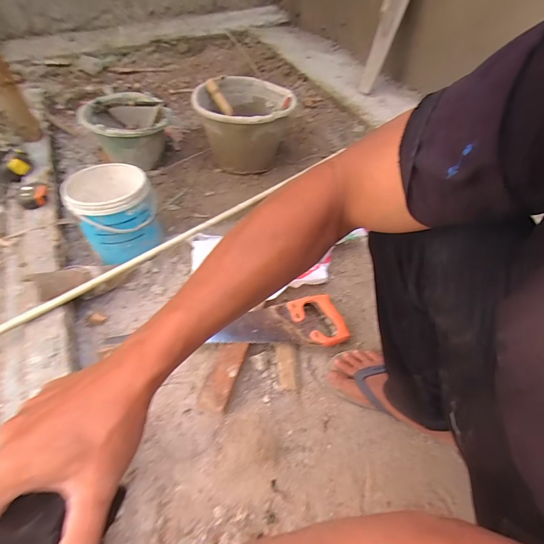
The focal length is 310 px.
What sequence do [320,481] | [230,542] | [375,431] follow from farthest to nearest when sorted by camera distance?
[375,431], [320,481], [230,542]

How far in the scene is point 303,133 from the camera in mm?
1150

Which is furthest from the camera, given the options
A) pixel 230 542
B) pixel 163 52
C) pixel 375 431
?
pixel 163 52

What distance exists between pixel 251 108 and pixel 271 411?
981 millimetres

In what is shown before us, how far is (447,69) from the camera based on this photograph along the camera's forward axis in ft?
4.096

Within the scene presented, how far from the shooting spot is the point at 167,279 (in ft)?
2.481

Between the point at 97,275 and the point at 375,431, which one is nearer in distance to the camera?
the point at 375,431

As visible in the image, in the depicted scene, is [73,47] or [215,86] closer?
[215,86]

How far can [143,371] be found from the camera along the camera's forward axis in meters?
0.238

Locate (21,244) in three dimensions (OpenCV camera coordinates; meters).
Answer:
(-0.568, -0.063, 0.710)

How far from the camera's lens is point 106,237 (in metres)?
0.703

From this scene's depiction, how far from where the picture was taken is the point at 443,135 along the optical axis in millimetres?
210

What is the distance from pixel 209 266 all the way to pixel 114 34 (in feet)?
7.774

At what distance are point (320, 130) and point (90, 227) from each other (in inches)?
33.08

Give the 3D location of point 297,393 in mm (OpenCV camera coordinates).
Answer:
(49, 233, 601)

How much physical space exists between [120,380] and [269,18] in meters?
2.355

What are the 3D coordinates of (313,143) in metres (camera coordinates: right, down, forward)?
(0.148, -0.456, 1.111)

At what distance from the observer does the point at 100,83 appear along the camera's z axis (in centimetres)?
149.5

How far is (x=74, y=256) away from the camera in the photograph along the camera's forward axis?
794 mm

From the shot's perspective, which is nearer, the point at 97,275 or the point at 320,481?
the point at 320,481

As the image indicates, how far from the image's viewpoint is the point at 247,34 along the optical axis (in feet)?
5.815

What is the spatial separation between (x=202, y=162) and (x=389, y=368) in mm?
856

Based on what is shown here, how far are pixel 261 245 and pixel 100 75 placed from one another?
5.649 ft
